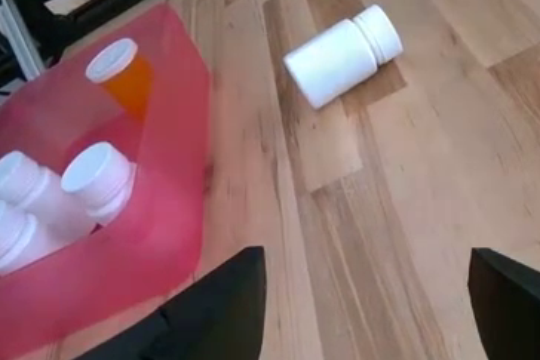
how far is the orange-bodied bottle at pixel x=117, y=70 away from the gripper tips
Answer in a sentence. From the fingertips, the distance to the orange-bodied bottle at pixel x=117, y=70 comes to 32.8 cm.
